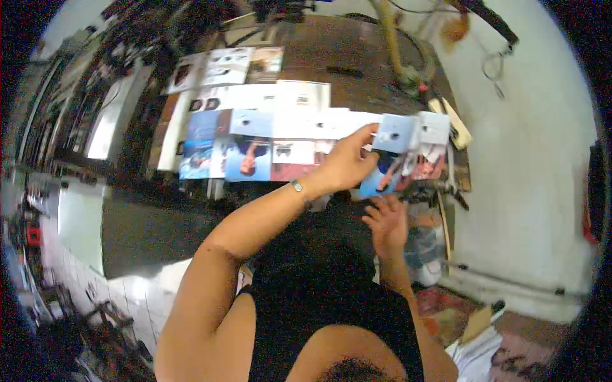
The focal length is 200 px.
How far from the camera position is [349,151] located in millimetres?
306

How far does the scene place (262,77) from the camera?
0.502m

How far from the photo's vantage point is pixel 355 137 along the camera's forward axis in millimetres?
305

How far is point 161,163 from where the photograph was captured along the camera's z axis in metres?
0.459

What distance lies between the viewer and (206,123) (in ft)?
1.537

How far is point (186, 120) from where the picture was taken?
473 mm

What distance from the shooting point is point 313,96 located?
501 mm

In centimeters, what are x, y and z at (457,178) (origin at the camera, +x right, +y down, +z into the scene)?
(47.8, -4.1, 46.1)

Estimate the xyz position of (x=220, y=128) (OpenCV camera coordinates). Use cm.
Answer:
(-20.6, -16.2, 46.4)

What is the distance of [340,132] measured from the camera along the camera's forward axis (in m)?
0.462

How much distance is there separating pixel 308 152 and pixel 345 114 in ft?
0.470

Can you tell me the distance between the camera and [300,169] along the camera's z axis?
0.471m

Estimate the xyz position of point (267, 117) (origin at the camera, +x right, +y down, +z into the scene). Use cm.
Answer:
(-8.4, -18.3, 46.3)
